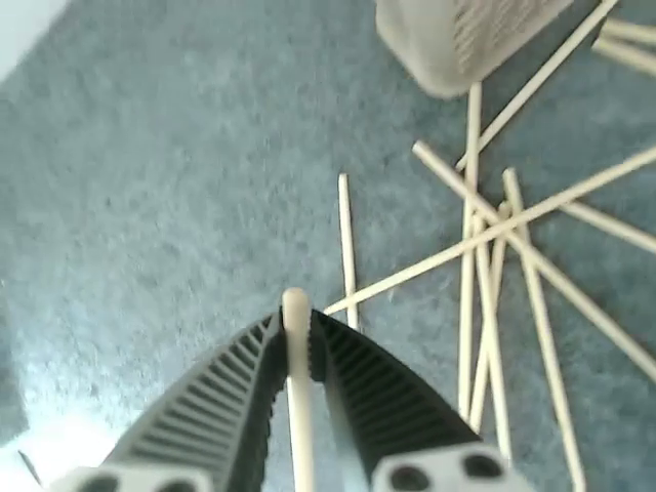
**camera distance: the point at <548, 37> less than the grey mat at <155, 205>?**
Yes.

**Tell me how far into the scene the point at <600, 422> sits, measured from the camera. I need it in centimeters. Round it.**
24 cm or so.

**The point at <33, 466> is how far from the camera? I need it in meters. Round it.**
Estimated at 0.35 m.

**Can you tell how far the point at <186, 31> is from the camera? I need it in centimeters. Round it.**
30 cm.

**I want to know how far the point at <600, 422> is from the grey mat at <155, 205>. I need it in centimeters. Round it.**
The distance is about 29 cm.

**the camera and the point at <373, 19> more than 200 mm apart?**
Yes.

